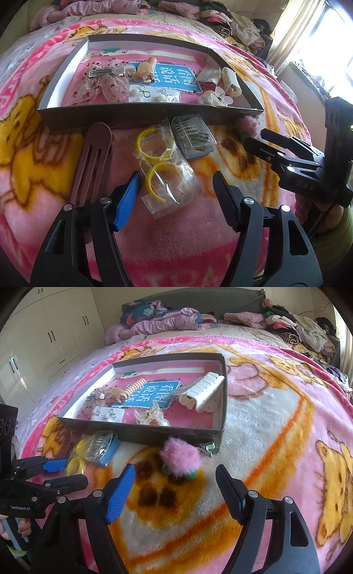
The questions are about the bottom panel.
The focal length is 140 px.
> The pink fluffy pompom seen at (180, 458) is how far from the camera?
4.6 inches
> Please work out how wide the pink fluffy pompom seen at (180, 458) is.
1.6 inches
